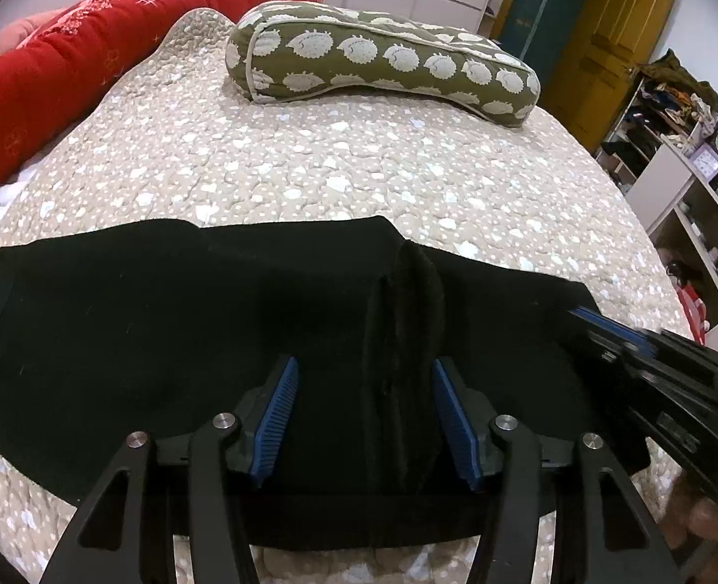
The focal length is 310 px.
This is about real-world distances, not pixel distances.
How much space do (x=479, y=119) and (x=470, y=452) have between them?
425 millimetres

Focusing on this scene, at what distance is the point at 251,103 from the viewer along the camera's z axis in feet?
0.936

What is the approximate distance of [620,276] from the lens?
22.4 centimetres

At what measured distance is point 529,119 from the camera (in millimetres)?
429

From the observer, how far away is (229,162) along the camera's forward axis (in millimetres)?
214

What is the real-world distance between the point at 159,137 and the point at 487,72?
37.7 centimetres

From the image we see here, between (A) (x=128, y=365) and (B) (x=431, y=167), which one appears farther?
(B) (x=431, y=167)

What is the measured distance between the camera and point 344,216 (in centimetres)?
19.4

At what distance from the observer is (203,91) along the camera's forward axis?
0.294 m

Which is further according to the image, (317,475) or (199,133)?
(199,133)

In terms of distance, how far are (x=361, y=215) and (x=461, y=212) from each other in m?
0.080

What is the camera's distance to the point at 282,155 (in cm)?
22.5

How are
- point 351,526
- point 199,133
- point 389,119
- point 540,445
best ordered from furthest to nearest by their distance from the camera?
point 389,119 → point 199,133 → point 351,526 → point 540,445

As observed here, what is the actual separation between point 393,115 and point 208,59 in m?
0.336

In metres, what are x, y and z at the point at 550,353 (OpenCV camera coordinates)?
(0.101, 0.032, 0.139)

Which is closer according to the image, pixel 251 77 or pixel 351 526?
pixel 351 526

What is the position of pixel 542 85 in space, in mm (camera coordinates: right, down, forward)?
(1918, -2172, 2285)

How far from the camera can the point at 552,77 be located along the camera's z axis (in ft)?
6.996

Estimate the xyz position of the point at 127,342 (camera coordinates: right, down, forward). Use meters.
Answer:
(-0.099, 0.021, 0.104)

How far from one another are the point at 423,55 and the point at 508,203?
19.9 cm

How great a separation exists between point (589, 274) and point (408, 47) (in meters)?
0.300

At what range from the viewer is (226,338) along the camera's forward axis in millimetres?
115

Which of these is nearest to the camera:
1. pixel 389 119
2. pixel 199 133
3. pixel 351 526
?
pixel 351 526
